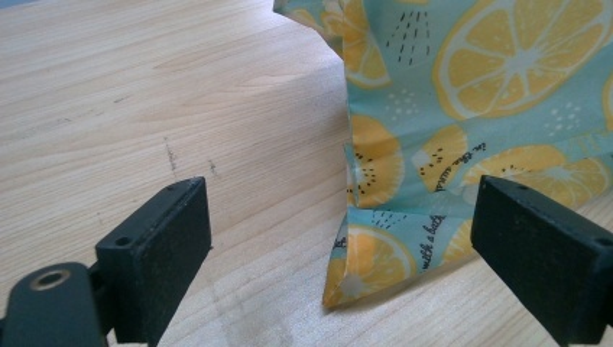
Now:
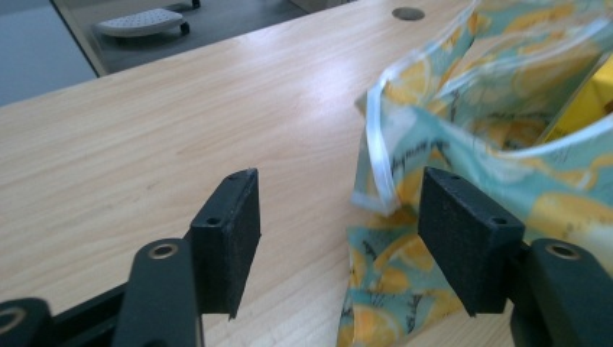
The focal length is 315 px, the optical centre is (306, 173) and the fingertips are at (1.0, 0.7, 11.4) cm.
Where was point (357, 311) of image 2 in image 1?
[353, 236]
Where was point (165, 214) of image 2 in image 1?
[131, 130]
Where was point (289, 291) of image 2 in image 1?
[276, 220]
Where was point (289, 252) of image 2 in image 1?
[278, 176]
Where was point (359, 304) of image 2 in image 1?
[356, 226]
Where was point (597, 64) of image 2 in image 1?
out of view
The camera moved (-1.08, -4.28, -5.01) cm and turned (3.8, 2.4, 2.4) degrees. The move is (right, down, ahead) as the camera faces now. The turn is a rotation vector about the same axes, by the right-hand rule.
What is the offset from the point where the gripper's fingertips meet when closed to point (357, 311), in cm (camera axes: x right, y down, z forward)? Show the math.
In image 1: (353, 236)
Lens distortion: small
Corrected for the turn = (353, 236) rotated by (-3.8, -2.4, -2.4) degrees = (343, 256)
Disparity in y = 256 - 311 = -55 px
Pixels from centre = 256 - 173 = 83 px
Depth = (focal length * move down - pixels from centre * move ahead) / disparity = (315 * (-4.28) - 83 * (-5.01)) / (-55) = (-1348.2 - (-415.83)) / (-55) = -932.37 / (-55) = 17.0 cm
Right of the camera = (x - centre x) * depth / focal length = (357 - 306) * 17.0 / 315 = 2.8 cm
Down from the camera = (y - centre y) * depth / focal length = (311 - 173) * 17.0 / 315 = 7.4 cm
Offset = (right, down, depth) - fingertips = (2.8, 7.4, 17.0) - (1.0, 0.7, 11.4) = (1.8, 6.7, 5.6) cm
Between the fingers? no
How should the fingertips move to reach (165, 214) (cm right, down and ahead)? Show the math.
In image 1: (131, 130)
Lens distortion: small
Corrected for the turn = (131, 130) rotated by (-3.8, -2.4, -2.4) degrees = (113, 158)
Disparity in y = 158 - 214 = -56 px
Pixels from centre = 158 - 173 = -15 px
Depth = (focal length * move down - pixels from centre * move ahead) / disparity = (315 * (-4.28) - (-15) * (-5.01)) / (-56) = (-1348.2 - 75.15) / (-56) = -1423.35 / (-56) = 25.4 cm
Right of the camera = (x - centre x) * depth / focal length = (165 - 306) * 25.4 / 315 = -11.4 cm
Down from the camera = (y - centre y) * depth / focal length = (214 - 173) * 25.4 / 315 = 3.3 cm
Offset = (right, down, depth) - fingertips = (-11.4, 3.3, 25.4) - (1.0, 0.7, 11.4) = (-12.4, 2.6, 14.0) cm
Between the fingers? no
